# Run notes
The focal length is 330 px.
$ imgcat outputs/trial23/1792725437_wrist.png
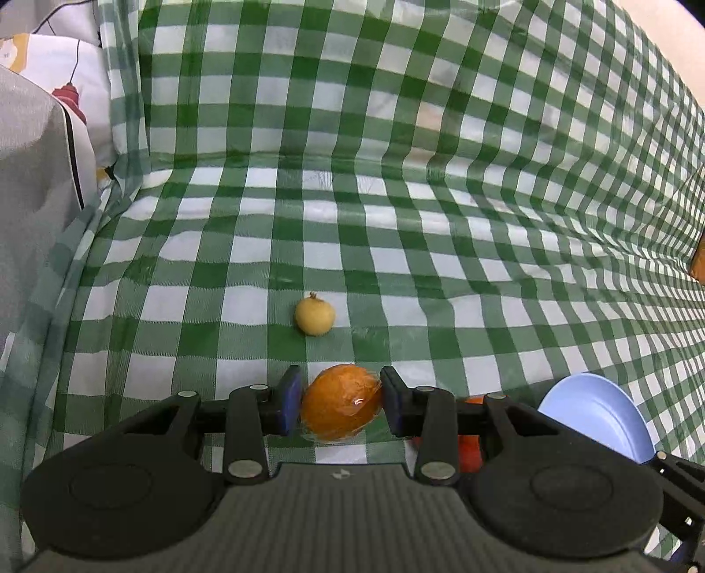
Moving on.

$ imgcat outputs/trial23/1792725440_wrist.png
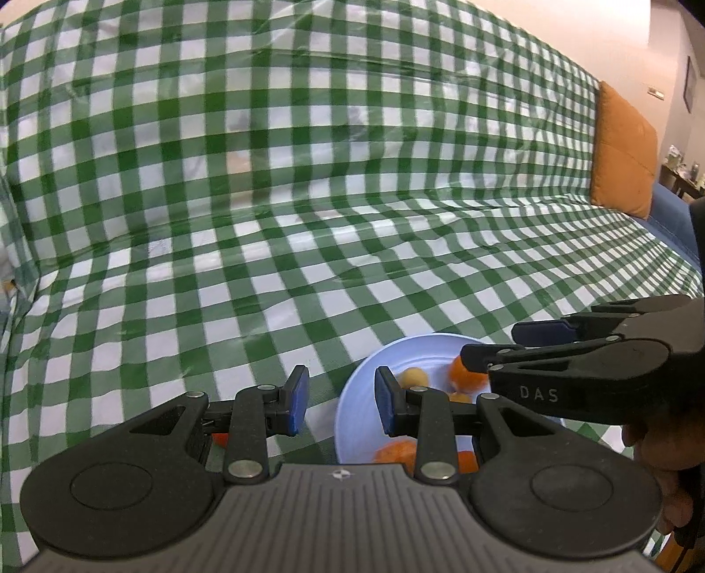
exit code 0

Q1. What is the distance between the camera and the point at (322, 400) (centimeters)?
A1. About 26.3 centimetres.

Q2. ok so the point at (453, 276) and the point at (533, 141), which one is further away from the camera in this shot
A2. The point at (533, 141).

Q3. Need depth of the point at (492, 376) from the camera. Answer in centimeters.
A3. About 14.7 centimetres.

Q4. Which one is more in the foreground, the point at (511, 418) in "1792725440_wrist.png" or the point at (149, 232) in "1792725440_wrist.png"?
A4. The point at (511, 418) in "1792725440_wrist.png".

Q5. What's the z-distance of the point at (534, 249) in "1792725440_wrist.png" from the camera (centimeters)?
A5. About 50.1 centimetres.

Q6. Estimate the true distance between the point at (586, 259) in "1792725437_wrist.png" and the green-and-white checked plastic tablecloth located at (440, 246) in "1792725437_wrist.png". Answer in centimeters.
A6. About 26.1 centimetres.

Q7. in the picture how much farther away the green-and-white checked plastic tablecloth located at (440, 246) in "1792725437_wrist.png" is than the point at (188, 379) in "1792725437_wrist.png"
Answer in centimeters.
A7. About 13.9 centimetres.

